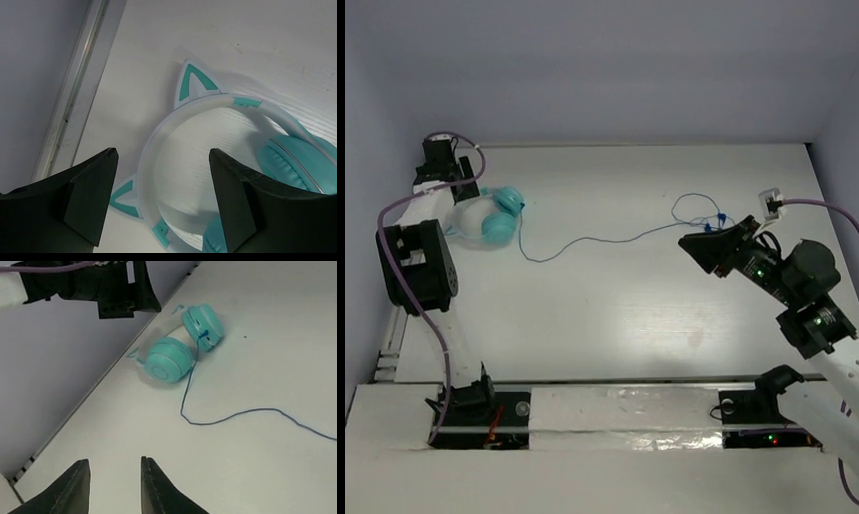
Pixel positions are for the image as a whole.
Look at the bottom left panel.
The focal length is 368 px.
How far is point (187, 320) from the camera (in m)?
0.638
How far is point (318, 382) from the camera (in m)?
0.494
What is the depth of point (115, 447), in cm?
66.6
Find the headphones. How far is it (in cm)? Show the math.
Position in the image: (177, 351)
Endpoints: (148, 372), (213, 310)
Size in pixels = √((213 − 148)² + (372 − 310)²) = 90 px
Physical size ≈ 15.4 cm
Depth = focal length × physical size ÷ size in pixels = 368 × 15.4 ÷ 90 = 63.0 cm
